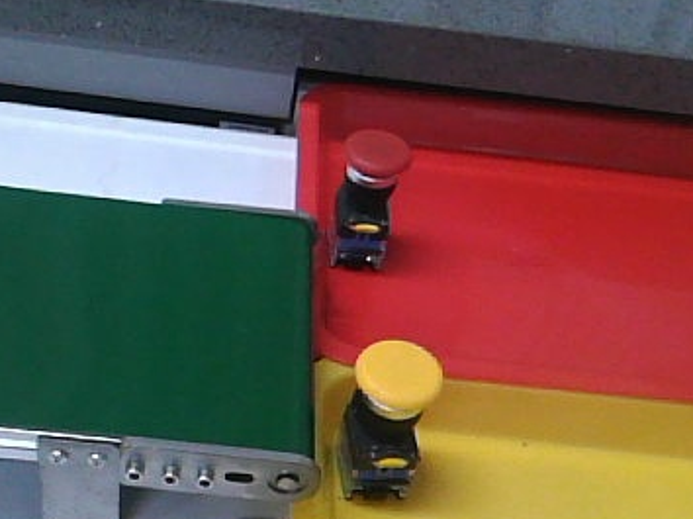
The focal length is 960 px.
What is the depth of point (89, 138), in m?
0.63
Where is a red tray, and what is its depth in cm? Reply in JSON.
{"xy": [576, 247], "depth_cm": 59.1}
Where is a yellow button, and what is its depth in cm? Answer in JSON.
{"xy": [398, 371], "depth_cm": 40.7}
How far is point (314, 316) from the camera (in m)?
0.44
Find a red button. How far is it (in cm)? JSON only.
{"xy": [376, 153], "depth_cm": 51.4}
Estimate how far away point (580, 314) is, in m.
0.55
